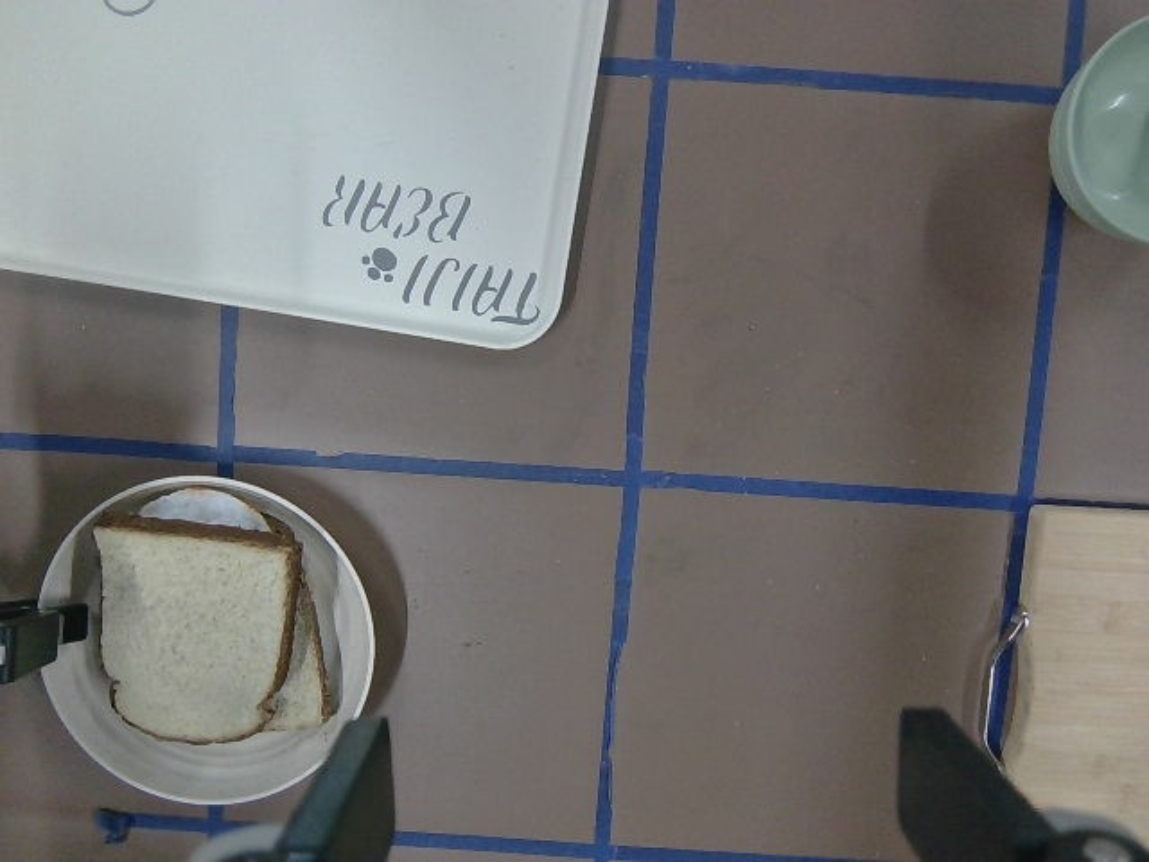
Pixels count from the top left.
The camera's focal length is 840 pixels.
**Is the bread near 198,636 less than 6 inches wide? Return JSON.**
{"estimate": true}

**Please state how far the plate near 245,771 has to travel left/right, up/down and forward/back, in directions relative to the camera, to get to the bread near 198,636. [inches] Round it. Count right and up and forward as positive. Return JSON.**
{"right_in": 0, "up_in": 4, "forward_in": -2}

